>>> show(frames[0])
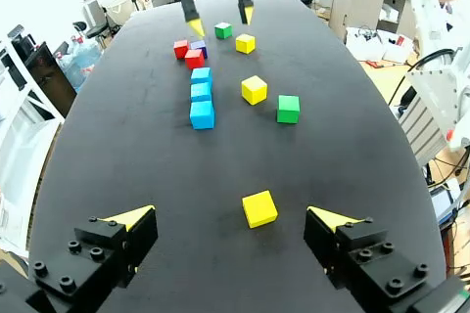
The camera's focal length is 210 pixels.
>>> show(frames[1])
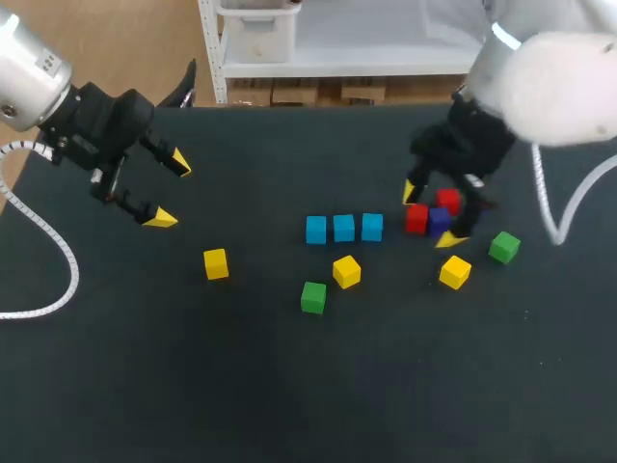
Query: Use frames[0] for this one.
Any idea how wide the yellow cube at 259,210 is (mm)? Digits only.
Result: 32
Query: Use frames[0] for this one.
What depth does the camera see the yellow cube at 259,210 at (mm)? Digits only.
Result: 204
